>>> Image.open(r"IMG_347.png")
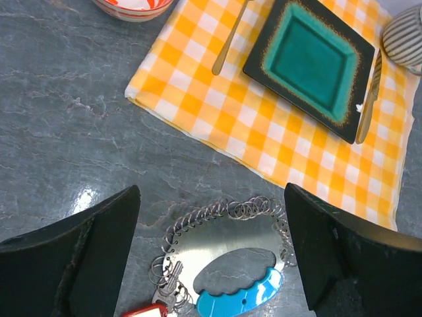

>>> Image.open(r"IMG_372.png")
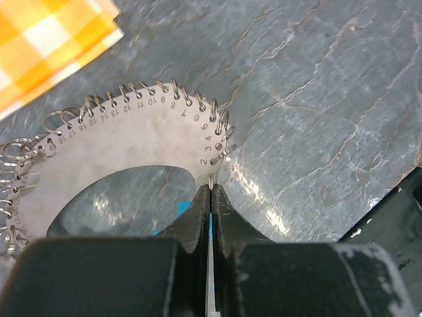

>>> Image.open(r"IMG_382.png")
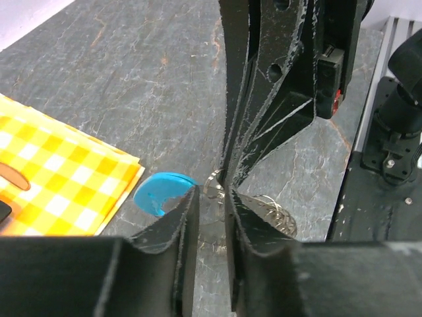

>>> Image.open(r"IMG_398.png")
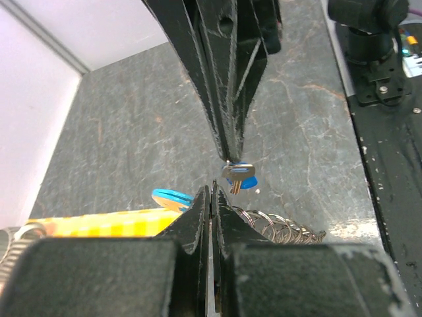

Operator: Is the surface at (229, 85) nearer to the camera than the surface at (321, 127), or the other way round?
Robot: the surface at (229, 85)
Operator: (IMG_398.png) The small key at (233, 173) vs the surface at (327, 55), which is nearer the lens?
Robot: the small key at (233, 173)
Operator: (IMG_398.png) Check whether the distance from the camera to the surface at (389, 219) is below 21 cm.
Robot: no
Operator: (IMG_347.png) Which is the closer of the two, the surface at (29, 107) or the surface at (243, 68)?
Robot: the surface at (29, 107)
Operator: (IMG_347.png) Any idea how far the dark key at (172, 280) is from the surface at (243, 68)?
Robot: 27.7 cm
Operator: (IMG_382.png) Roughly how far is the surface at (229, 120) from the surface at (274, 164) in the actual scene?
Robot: 23.0 cm
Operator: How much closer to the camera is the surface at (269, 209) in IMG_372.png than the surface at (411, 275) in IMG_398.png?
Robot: 5.1 cm
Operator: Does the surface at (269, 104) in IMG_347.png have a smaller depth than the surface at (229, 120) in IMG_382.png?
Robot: no
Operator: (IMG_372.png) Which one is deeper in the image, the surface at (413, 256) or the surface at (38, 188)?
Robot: the surface at (413, 256)
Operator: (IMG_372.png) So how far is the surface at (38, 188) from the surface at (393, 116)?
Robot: 32.2 cm
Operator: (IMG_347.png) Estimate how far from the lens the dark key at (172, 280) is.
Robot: 28.8 cm
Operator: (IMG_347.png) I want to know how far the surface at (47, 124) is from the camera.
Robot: 27.6 cm
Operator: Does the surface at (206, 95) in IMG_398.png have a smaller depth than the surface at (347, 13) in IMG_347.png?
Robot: yes
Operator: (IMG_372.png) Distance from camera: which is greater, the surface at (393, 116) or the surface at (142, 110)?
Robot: the surface at (393, 116)
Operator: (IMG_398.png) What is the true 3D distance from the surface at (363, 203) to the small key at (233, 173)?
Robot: 24.3 cm
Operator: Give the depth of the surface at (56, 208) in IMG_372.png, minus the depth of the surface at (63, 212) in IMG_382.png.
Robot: -14.2 cm
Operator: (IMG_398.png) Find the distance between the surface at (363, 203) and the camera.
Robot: 33.3 cm
